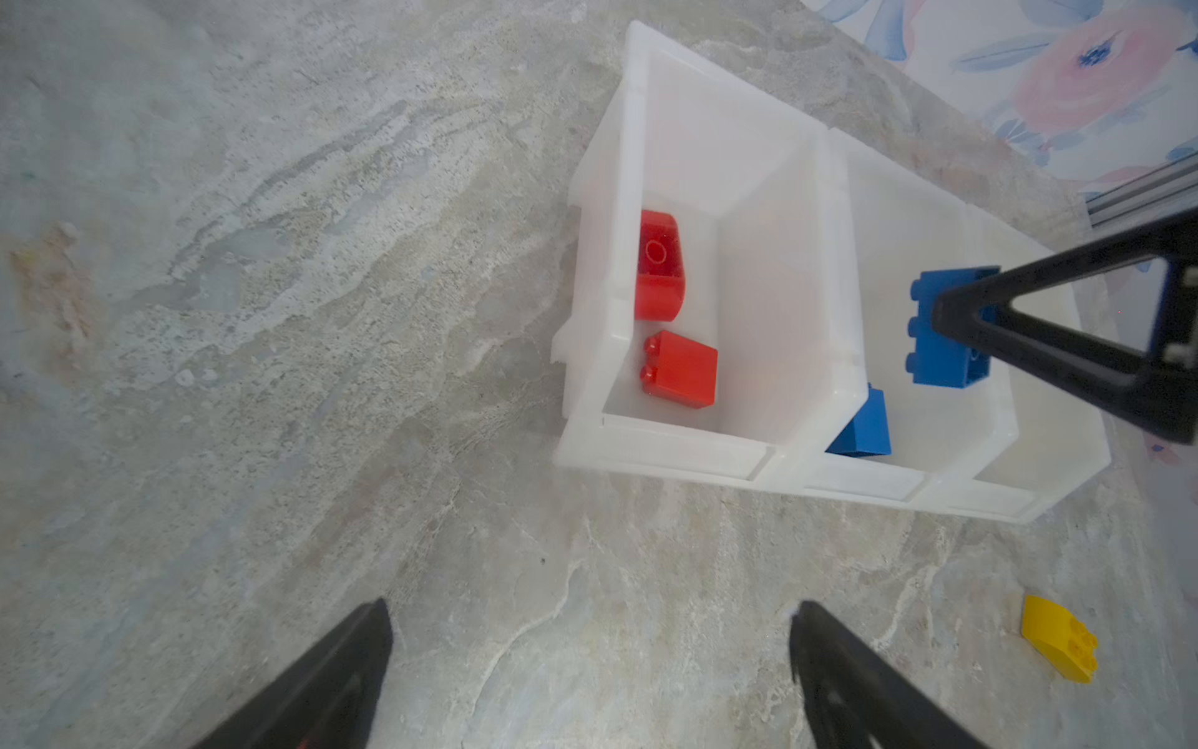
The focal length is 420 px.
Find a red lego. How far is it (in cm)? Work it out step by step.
Position in the image: (680, 362)
Edge pixels: (646, 359), (715, 380)
Apparent size = √((715 − 646)² + (380 − 359)²) = 72 px
Real size ≈ 4.2 cm
Distance from the camera = focal length × real size ÷ apparent size = 420 × 4.2 ÷ 72 = 24.5 cm
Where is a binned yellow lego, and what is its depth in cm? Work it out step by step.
Position in the image: (1058, 635)
Edge pixels: (1043, 654), (1077, 619)
Apparent size = √((1077 − 1043)² + (654 − 619)²) = 49 px
Real size ≈ 3.7 cm
Distance from the camera = focal length × real size ÷ apparent size = 420 × 3.7 ÷ 49 = 31.7 cm
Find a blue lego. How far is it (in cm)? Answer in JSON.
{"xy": [950, 365], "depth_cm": 18.5}
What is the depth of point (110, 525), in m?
0.148
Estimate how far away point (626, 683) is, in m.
0.204
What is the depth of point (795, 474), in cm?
21.8
